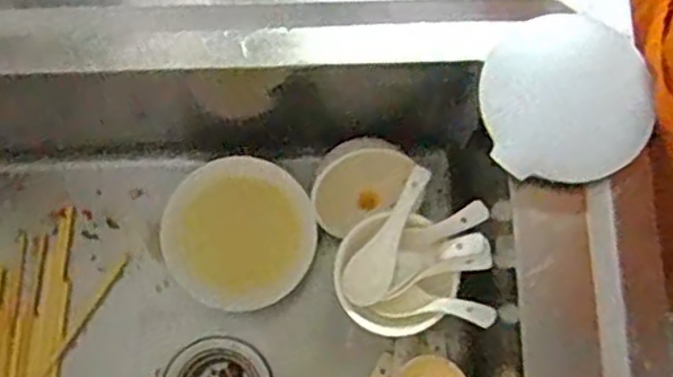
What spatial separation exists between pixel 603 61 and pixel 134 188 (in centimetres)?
47.9

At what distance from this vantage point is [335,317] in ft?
2.64

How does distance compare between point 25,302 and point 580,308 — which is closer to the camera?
point 580,308

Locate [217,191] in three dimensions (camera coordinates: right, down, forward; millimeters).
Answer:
(-116, 3, 770)

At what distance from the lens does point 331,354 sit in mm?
800

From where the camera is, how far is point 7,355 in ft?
2.51

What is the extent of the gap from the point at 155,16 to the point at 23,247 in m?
0.33

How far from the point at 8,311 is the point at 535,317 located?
1.697 feet

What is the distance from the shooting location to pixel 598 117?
1.855 feet

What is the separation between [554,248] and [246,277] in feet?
1.06

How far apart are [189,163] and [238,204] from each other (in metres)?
0.07

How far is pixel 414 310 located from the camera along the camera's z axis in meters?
0.70

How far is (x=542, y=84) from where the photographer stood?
1.884 ft

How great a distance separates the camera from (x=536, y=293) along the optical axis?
556mm

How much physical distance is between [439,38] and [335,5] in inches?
3.28

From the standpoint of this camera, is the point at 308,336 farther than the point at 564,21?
Yes

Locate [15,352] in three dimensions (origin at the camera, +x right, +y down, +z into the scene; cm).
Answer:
(-31.3, 16.0, 76.5)

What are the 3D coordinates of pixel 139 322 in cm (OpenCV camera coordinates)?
(-19.7, 13.4, 78.8)

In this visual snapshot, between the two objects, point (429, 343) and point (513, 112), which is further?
point (429, 343)

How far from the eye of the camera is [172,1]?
597mm

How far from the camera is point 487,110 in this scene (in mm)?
573
